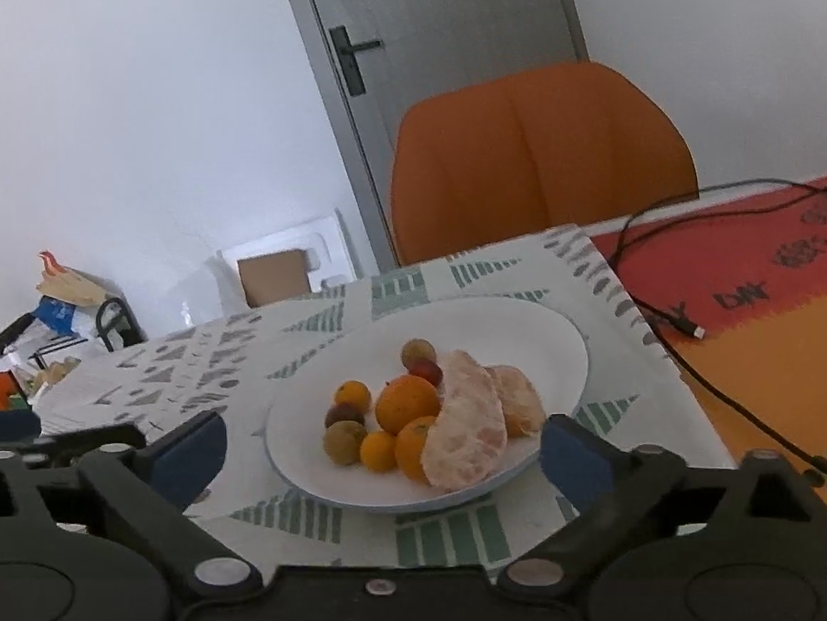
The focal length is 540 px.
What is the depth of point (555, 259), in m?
0.50
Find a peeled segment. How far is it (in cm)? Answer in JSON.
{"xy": [466, 442], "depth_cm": 26.4}
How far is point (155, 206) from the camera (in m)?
1.84
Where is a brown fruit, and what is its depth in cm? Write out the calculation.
Location: (343, 438)
Edges: (337, 464), (348, 421)
Span in pixels = sqrt((348 - 337)^2 + (464 - 421)^2) = 44 px
True span ≈ 2.8 cm
Distance = focal length * true span / span in pixels = 540 * 2.8 / 44 = 34.4 cm
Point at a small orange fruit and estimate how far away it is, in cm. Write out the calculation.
Location: (410, 397)
Edges: (376, 416), (434, 387)
Span in pixels = sqrt((434 - 376)^2 + (416 - 387)^2) = 65 px
True span ≈ 4.0 cm
Distance = focal length * true span / span in pixels = 540 * 4.0 / 65 = 33.2 cm
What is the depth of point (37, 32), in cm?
157.0
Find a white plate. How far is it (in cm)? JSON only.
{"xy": [509, 332], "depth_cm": 37.2}
